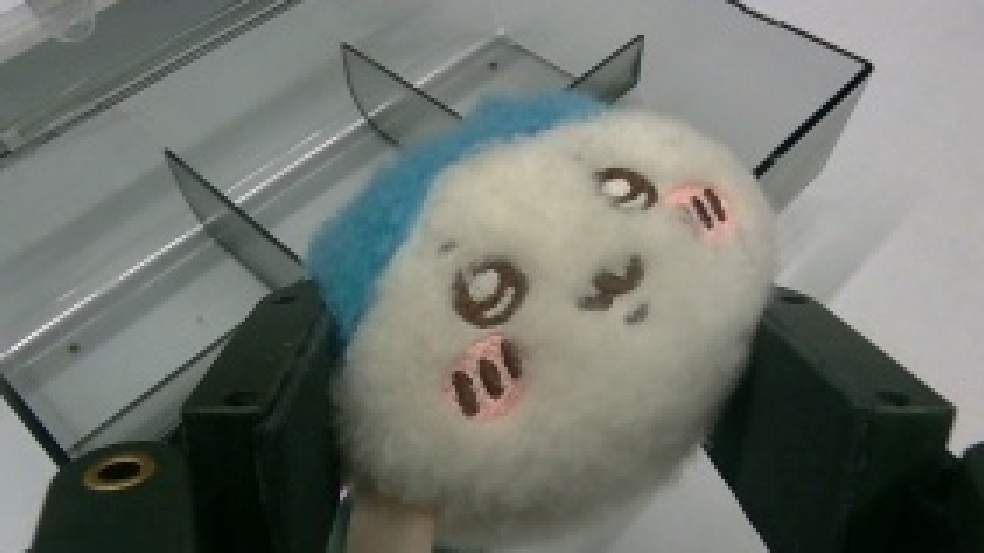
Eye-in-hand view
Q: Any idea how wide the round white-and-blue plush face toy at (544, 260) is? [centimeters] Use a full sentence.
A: A grasp on the round white-and-blue plush face toy at (544, 260) requires a jaw opening of about 4.9 cm.
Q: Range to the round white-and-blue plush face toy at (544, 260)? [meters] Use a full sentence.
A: The range from the camera to the round white-and-blue plush face toy at (544, 260) is 0.076 m.
